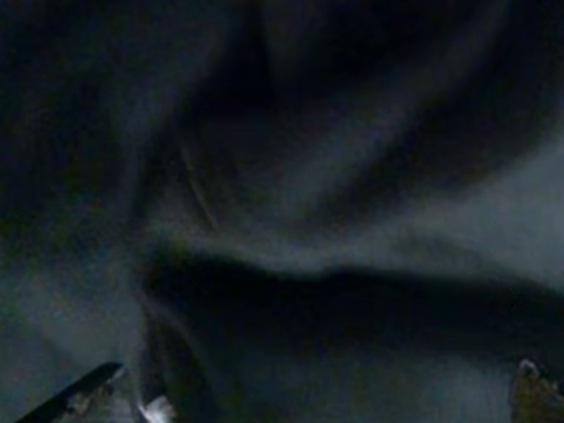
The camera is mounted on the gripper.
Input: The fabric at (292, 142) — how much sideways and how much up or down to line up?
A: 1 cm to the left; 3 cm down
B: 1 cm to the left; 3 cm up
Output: B
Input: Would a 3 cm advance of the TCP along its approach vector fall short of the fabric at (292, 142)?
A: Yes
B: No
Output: A
